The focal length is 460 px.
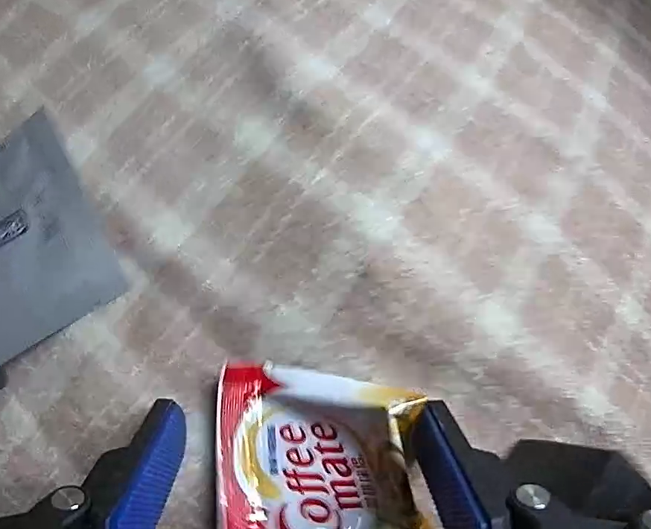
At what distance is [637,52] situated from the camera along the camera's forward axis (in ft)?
0.606

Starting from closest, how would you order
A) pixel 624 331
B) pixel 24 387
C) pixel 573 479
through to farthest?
1. pixel 573 479
2. pixel 24 387
3. pixel 624 331

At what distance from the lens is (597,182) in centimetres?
15.6

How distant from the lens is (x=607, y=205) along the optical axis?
0.154 metres

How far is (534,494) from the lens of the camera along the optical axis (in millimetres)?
74

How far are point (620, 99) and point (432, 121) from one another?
10.5 centimetres

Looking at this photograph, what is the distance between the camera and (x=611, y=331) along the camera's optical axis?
140 millimetres

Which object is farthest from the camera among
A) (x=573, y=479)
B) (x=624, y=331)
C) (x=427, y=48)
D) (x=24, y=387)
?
(x=427, y=48)

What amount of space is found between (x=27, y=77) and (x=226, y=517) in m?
0.177

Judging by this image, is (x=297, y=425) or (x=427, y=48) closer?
(x=297, y=425)

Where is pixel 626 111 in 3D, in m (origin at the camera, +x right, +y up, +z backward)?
(0.139, 0.071, -0.170)

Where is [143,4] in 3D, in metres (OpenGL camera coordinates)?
(-0.074, 0.111, -0.159)

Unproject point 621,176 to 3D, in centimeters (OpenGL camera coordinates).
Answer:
(12.2, 3.7, -15.9)

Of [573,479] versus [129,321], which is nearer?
[573,479]

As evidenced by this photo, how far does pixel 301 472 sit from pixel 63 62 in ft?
0.564

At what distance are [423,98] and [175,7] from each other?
0.348 ft

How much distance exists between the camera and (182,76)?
5.90 inches

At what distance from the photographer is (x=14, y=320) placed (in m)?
0.122

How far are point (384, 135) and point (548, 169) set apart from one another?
0.209 ft

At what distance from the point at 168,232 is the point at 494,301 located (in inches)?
4.07

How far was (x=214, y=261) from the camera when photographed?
13.3cm

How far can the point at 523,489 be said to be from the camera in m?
0.076
